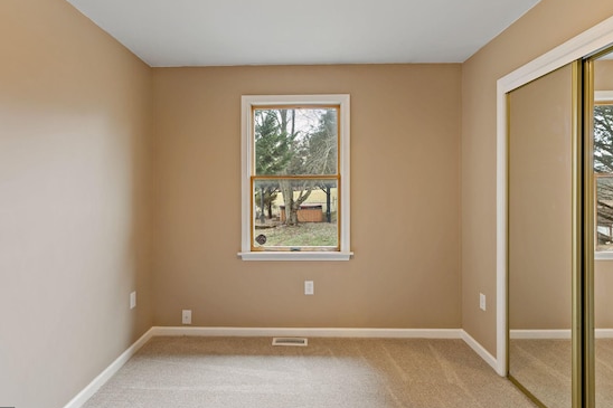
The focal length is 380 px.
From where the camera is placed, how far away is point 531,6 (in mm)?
2392

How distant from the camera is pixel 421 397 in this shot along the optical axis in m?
2.53

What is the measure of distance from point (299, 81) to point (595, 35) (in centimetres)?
220

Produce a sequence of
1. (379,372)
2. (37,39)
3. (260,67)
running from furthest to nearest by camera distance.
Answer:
(260,67) > (379,372) > (37,39)

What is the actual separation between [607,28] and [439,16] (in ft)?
3.28

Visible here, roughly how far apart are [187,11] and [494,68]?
227 centimetres

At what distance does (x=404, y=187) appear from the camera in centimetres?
351

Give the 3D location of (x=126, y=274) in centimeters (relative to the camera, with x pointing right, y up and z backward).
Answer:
(-146, -57, -303)

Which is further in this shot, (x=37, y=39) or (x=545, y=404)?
(x=545, y=404)

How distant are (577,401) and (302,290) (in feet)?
6.87

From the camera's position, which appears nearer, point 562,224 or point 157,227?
point 562,224

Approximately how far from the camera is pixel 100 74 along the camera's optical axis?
8.46ft

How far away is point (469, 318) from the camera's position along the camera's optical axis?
340 cm

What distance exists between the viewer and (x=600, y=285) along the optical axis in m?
1.97

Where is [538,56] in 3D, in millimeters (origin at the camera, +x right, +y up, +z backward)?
(1436, 917, -2359)

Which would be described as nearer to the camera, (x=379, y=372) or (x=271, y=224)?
(x=379, y=372)

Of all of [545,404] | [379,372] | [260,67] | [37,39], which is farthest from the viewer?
[260,67]

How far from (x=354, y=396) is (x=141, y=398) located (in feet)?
4.57

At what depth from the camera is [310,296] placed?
355cm

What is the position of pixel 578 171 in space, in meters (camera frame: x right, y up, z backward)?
(1.47, 0.18, -2.07)

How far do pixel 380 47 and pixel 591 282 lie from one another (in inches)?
84.7

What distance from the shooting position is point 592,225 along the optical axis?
2.01m

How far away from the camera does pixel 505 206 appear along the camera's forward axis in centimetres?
278
